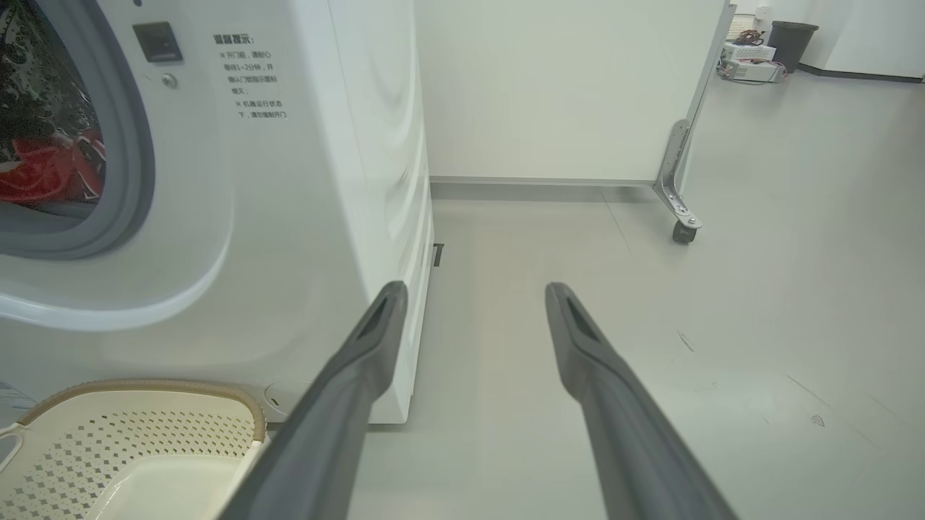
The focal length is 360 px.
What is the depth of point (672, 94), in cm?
73.6
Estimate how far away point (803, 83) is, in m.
1.970
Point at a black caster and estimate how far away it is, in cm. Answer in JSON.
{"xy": [682, 235], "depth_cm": 79.2}
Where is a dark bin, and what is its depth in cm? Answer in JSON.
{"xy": [791, 33], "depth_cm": 201.9}
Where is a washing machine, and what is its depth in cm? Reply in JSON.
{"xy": [197, 266], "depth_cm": 29.7}
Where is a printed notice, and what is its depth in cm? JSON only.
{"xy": [248, 66], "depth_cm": 18.6}
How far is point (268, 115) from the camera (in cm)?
20.3
